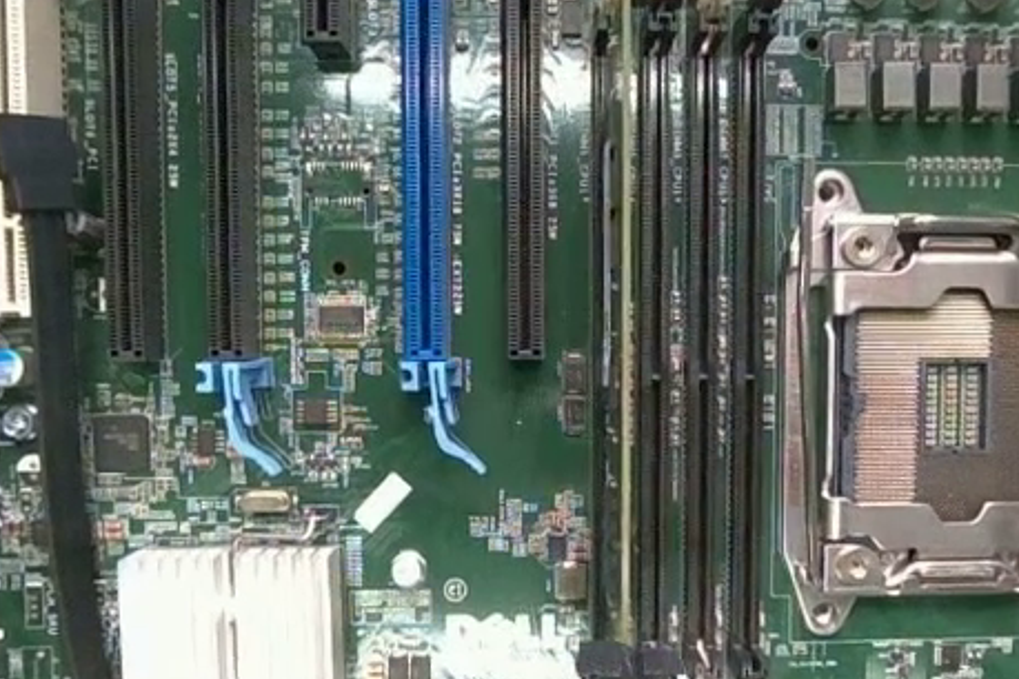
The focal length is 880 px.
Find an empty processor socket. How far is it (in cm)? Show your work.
Position in the image: (951, 407)
Edge pixels: (947, 221), (950, 592)
Size in the image = √((950 − 947)² + (592 − 221)²) = 371 px
Actual size ≈ 8.2 cm
Distance = focal length × actual size ÷ size in the image = 880 × 8.2 ÷ 371 = 19.5 cm
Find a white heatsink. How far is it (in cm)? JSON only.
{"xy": [227, 646], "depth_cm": 18.2}
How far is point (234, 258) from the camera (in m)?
0.181
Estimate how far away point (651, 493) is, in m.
0.192
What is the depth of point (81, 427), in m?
0.187
